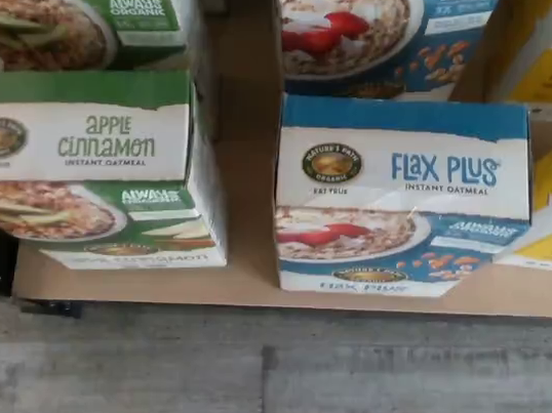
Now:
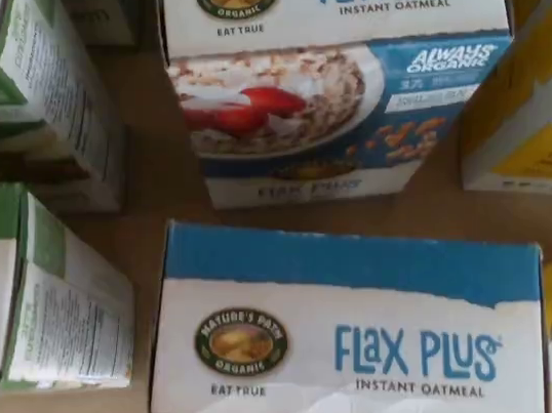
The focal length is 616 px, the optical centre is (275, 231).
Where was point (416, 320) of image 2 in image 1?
[444, 150]
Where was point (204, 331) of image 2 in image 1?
[308, 157]
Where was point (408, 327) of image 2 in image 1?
[439, 154]
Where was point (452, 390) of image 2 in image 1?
[467, 190]
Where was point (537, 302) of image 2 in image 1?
[525, 139]
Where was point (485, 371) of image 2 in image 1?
[489, 179]
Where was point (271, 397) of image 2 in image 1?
[351, 194]
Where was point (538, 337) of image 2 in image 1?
[524, 160]
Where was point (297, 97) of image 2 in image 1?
[362, 21]
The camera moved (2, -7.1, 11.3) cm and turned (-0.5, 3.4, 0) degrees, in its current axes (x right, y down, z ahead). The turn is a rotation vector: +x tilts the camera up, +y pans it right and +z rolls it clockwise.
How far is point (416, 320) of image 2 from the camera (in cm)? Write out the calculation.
Match in image 1: (444, 150)
Lens distortion: small
With the camera's turn undone = (444, 150) rotated by (0.5, -3.4, 0) degrees = (405, 146)
Parallax in y = 146 − 320 = -174 px
Pixels from centre = 146 − 231 = -85 px
Depth = (focal length × move down − pixels from centre × move ahead) / parallax = (616 × (-7.1) − (-85) × 11.3) / (-174) = (-4373.6 − (-960.5)) / (-174) = -3413.1 / (-174) = 19.6 cm
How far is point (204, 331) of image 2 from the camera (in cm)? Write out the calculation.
Match in image 1: (308, 157)
Lens distortion: small
With the camera's turn undone = (308, 157) rotated by (0.5, -3.4, 0) degrees = (271, 152)
Parallax in y = 152 − 331 = -179 px
Pixels from centre = 152 − 231 = -79 px
Depth = (focal length × move down − pixels from centre × move ahead) / parallax = (616 × (-7.1) − (-79) × 11.3) / (-179) = (-4373.6 − (-892.7)) / (-179) = -3480.9 / (-179) = 19.4 cm
